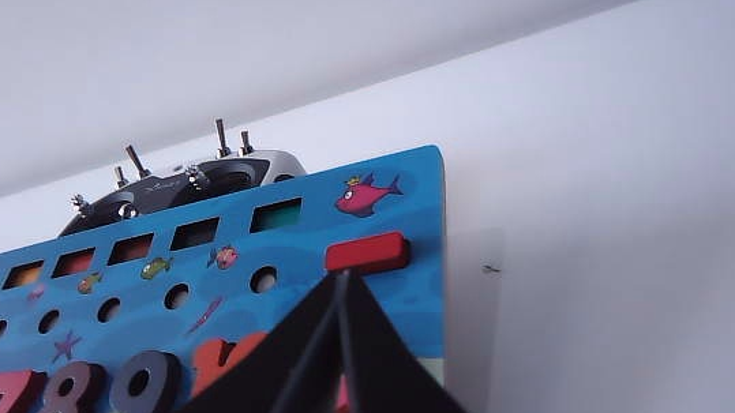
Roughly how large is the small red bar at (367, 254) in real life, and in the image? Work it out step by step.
Physical size: about 3.4 cm
Edges: (325, 262), (409, 248)
Size in pixels = sqrt((409 - 325)^2 + (262 - 248)^2) = 85 px
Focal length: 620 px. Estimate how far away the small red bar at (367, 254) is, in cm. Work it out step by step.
Depth = focal length * physical size / size in pixels = 620 * 3.4 / 85 = 24.8 cm
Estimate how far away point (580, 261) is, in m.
0.28
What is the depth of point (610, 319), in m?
0.25
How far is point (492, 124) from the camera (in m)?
0.42
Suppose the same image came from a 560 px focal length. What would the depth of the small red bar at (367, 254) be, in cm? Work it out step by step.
Depth = focal length * physical size / size in pixels = 560 * 3.4 / 85 = 22.4 cm
